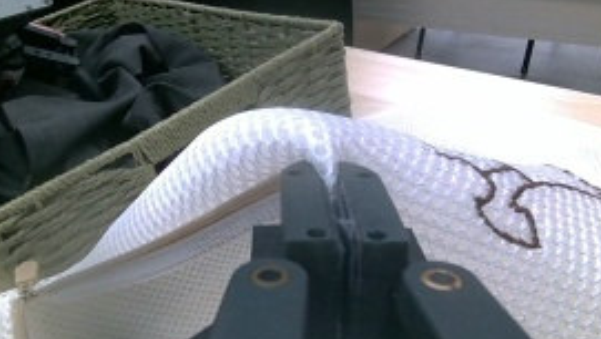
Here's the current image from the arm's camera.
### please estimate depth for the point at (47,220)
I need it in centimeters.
Around 23.4 cm

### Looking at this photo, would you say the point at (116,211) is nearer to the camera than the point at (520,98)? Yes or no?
Yes

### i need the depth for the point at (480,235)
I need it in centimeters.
Around 14.1 cm

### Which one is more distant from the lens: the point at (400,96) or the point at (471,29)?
The point at (471,29)

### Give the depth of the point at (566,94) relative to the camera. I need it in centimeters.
Around 45.1 cm

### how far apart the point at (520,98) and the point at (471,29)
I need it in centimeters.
Around 137.5 cm

